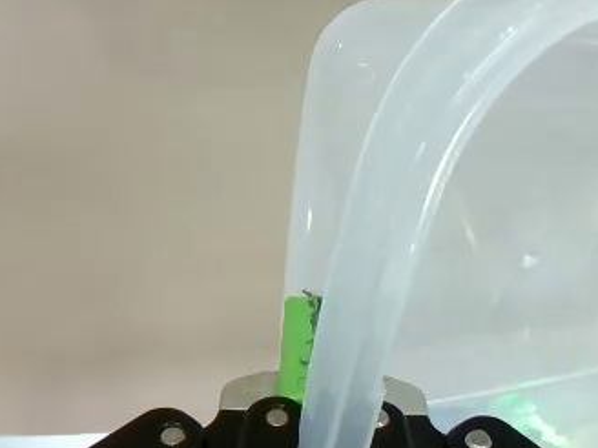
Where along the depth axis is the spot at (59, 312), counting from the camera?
roughly 13.4 inches
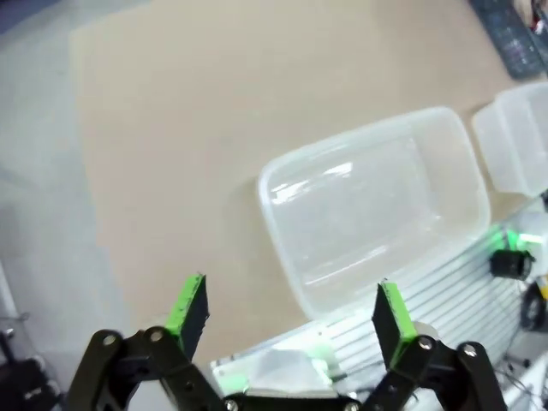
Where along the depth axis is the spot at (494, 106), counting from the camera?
roughly 17.2 inches
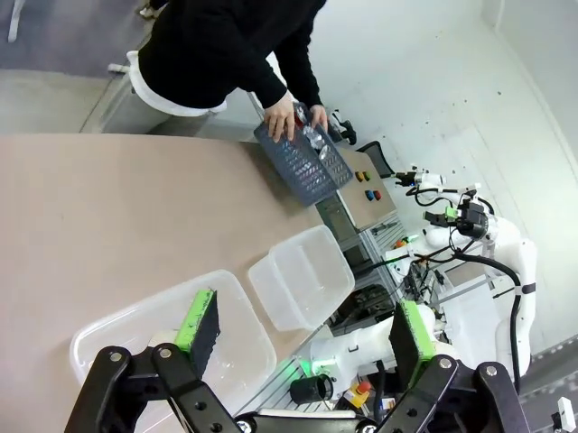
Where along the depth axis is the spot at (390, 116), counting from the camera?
roughly 122.0 inches
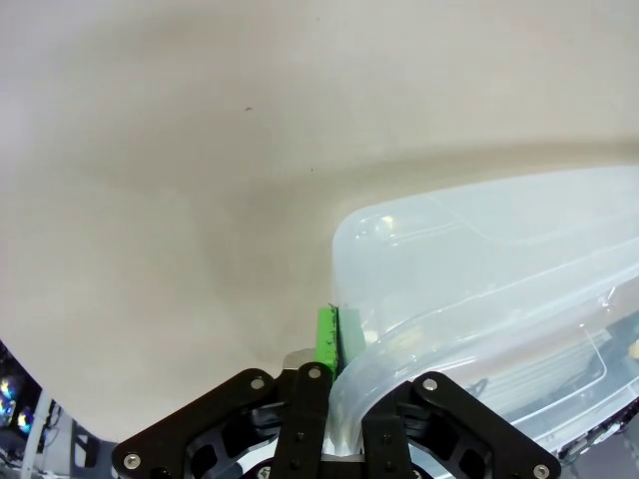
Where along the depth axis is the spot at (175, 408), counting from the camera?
roughly 9.9 inches
